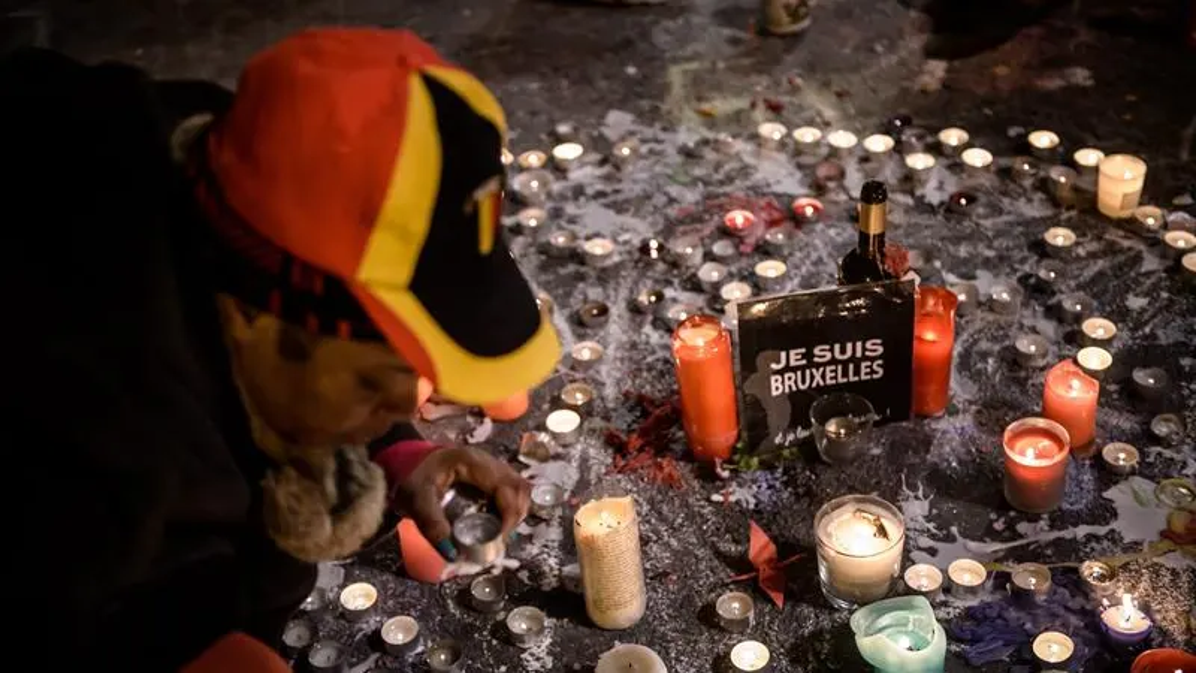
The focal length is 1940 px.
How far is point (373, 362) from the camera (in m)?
1.56
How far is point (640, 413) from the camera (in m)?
2.28
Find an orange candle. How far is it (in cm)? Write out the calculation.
Location: (706, 386)
Endpoints: (697, 316), (715, 459)
Span in pixels = sqrt((715 - 697)^2 + (459 - 316)^2) = 144 px
True span ≈ 16.0 cm
Depth = focal length * true span / span in pixels = 1940 * 16.0 / 144 = 215.6 cm
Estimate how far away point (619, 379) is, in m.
2.34
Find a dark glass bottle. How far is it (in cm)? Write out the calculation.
Location: (869, 240)
Endpoints: (860, 283), (878, 181)
Span in pixels = sqrt((878 - 860)^2 + (283 - 181)^2) = 104 px
True span ≈ 11.3 cm
Depth = focal length * true span / span in pixels = 1940 * 11.3 / 104 = 210.8 cm
